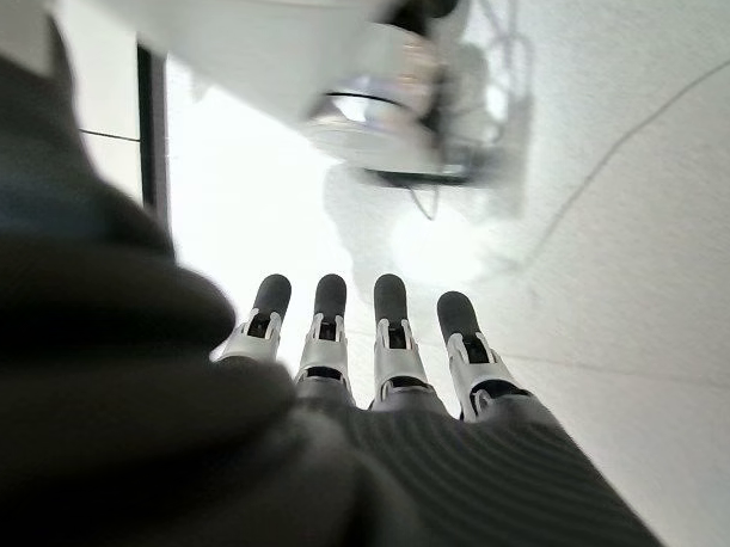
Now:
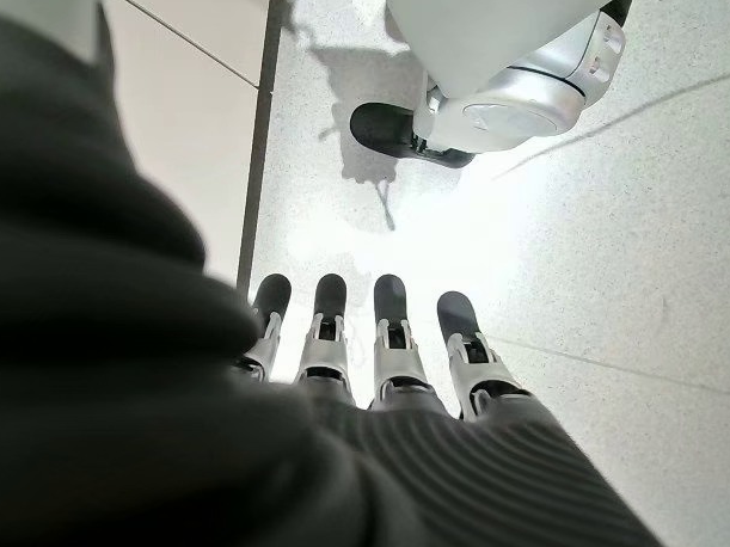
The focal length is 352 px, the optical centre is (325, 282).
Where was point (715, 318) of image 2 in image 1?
[535, 292]
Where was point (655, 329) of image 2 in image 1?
[485, 308]
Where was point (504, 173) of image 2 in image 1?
[337, 185]
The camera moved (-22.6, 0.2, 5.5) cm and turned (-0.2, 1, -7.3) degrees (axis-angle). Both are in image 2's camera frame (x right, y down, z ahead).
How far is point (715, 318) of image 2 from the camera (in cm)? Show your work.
In image 1: (535, 292)
Lens distortion: too large to triangulate
Estimated depth ≈ 45.2 cm
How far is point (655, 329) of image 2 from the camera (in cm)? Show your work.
In image 1: (485, 308)
Lens distortion: small
Without the rotation = (485, 308) rotated by (0.2, -1, 7.3) degrees = (473, 326)
Parallax in x = 473 - 655 = -182 px
Pixels from centre = 473 - 325 = 148 px
Depth = (focal length × move right - pixels from centre × move ahead) / parallax = (352 × (-22.6) - 148 × 5.5) / (-182) = (-7955.2 - 814) / (-182) = -8769.2 / (-182) = 48.2 cm
